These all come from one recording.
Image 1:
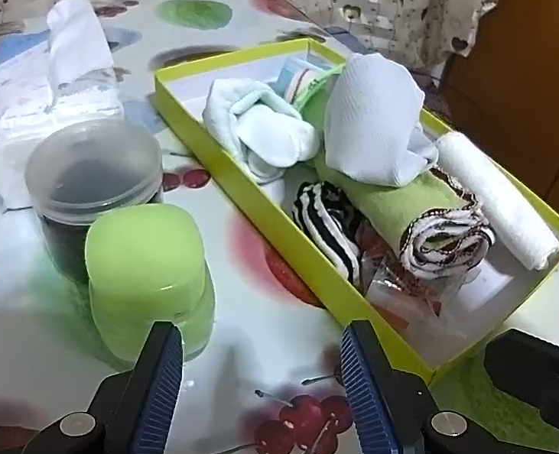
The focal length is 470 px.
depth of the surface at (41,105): 230 millimetres
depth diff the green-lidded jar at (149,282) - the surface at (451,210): -32 millimetres
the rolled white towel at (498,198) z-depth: 255 millimetres
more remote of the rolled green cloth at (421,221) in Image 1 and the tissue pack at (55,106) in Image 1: the tissue pack
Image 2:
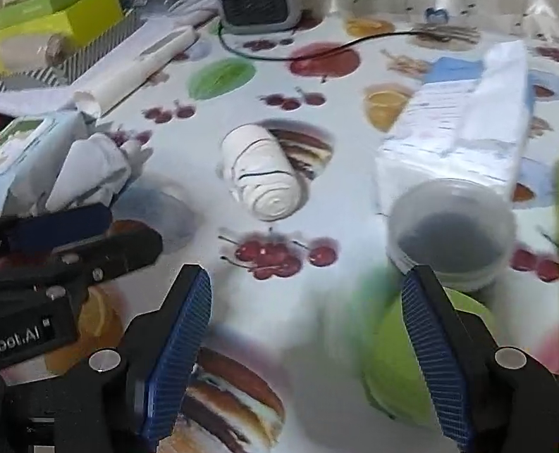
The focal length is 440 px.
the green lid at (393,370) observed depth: 167 millimetres
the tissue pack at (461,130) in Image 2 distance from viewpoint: 228 millimetres
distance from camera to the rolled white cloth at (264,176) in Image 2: 287 millimetres
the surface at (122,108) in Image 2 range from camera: 484 millimetres
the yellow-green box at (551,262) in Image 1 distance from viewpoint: 239 millimetres
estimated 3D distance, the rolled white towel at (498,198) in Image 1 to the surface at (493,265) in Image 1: 42 millimetres
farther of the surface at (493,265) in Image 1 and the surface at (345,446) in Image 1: the surface at (493,265) in Image 1
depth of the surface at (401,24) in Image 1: 903 millimetres
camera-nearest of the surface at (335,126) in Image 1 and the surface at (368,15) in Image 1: the surface at (335,126) in Image 1
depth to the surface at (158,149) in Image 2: 408 millimetres
